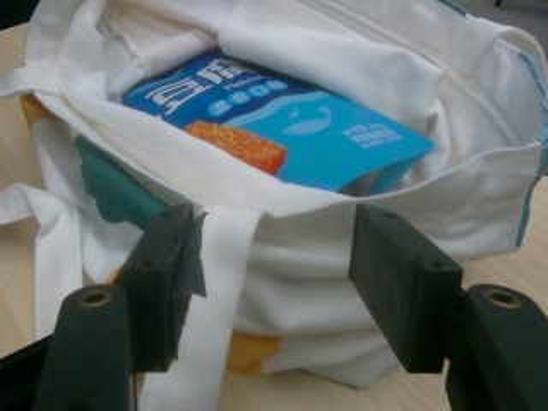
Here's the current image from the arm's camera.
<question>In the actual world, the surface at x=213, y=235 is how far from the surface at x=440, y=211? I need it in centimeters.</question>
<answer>approx. 9.9 cm</answer>
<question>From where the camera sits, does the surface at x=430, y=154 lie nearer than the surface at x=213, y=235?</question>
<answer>no</answer>
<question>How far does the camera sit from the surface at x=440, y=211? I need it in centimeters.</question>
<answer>approx. 15.9 cm</answer>
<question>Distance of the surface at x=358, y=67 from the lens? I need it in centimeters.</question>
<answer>approx. 24.9 cm</answer>
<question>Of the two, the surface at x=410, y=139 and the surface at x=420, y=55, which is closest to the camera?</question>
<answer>the surface at x=410, y=139</answer>
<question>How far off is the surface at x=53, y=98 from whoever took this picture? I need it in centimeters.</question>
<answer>approx. 22.1 cm</answer>
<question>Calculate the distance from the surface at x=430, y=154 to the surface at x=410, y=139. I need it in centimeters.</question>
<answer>approx. 2.0 cm</answer>
